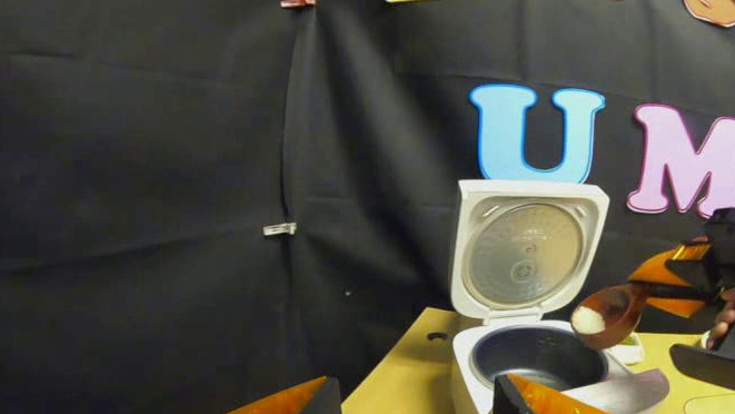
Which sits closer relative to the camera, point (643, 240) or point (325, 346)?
point (643, 240)

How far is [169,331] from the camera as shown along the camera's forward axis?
2.060ft

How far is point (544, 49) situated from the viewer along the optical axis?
2.320 feet

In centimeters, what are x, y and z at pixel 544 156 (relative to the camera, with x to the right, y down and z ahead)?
(41.3, -14.1, 75.7)

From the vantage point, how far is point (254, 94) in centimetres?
81.6

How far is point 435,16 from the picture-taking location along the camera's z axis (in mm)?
789

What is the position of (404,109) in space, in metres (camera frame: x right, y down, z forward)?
(0.088, -0.280, 0.866)

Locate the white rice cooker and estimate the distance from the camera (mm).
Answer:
(478, 392), 364 mm

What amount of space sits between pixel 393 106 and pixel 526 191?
0.528m

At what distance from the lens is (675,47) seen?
0.550m

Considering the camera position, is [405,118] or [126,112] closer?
[126,112]

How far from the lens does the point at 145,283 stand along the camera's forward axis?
0.592 metres

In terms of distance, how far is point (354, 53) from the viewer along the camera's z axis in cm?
87.7

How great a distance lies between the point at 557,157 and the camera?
0.745 m

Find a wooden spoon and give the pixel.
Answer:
(609, 314)

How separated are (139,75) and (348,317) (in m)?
0.903

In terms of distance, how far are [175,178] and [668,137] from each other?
1.116 m

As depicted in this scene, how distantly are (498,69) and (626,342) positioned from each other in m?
0.801

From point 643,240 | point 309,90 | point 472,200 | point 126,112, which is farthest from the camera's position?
point 309,90
